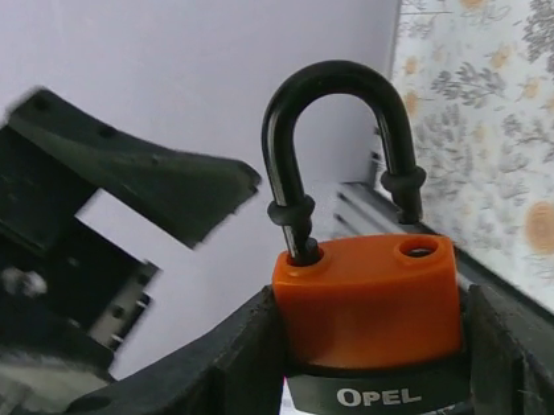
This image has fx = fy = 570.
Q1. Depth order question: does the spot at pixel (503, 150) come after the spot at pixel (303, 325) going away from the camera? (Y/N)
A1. Y

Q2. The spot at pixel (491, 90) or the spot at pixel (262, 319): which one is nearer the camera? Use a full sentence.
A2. Between the spot at pixel (491, 90) and the spot at pixel (262, 319), the lens is nearest to the spot at pixel (262, 319).

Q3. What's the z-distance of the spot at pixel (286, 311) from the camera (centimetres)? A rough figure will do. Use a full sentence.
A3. The scene depth at the spot at pixel (286, 311) is 13 cm.

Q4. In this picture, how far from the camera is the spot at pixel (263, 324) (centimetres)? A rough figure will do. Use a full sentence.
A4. The z-distance from the camera to the spot at pixel (263, 324) is 11 cm.

